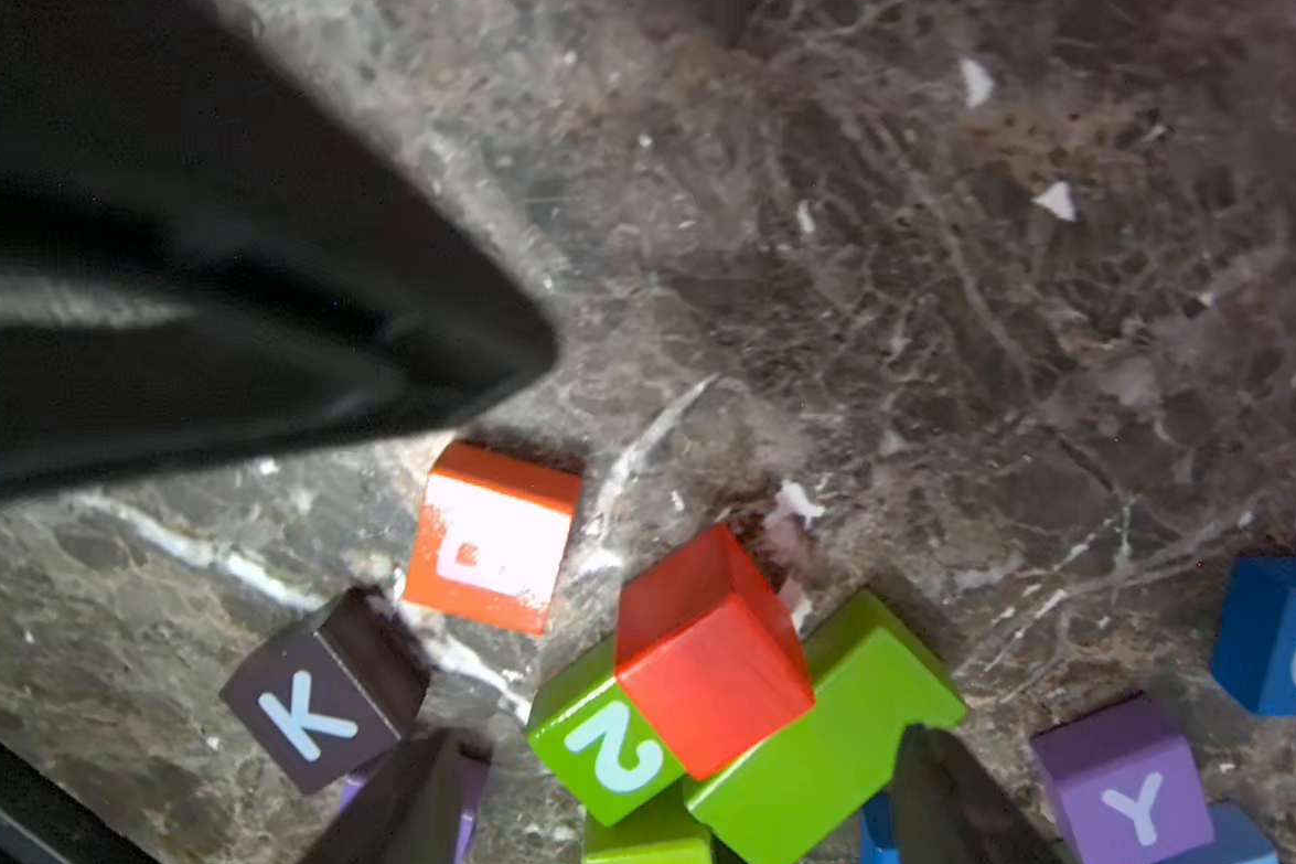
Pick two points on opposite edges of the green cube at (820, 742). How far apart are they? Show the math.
Actual size: about 5.9 cm
Edges: (722, 841), (919, 644)
Apparent size = sqrt((919 - 722)^2 + (841 - 644)^2) = 279 px
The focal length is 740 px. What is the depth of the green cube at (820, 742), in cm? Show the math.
Depth = focal length * actual size / apparent size = 740 * 5.9 / 279 = 15.6 cm
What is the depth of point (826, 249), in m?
0.150
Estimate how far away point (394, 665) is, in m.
0.165
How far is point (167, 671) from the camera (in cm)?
17.0
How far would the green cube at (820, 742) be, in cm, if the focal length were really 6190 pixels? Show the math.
Depth = focal length * actual size / apparent size = 6190 * 5.9 / 279 = 130.9 cm
